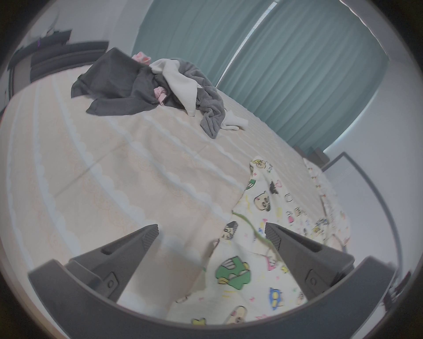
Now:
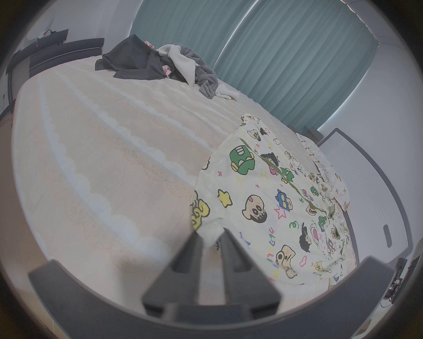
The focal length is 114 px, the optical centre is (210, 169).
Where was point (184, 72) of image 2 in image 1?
[182, 98]
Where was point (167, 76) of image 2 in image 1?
[160, 103]
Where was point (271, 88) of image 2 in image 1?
[280, 106]
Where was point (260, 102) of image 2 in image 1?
[267, 120]
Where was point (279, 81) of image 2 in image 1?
[288, 99]
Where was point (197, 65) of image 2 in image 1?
[199, 88]
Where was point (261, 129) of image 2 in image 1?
[272, 184]
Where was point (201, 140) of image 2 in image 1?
[192, 253]
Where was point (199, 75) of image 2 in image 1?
[202, 100]
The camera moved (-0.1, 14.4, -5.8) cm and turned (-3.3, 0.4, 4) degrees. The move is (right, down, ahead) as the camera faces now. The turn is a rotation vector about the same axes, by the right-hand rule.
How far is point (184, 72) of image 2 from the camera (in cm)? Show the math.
Match in image 1: (182, 98)
Lens distortion: too large to triangulate
Depth ~ 33.9 cm
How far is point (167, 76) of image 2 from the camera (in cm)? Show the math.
Match in image 1: (160, 103)
Lens distortion: too large to triangulate
Depth ~ 33.1 cm
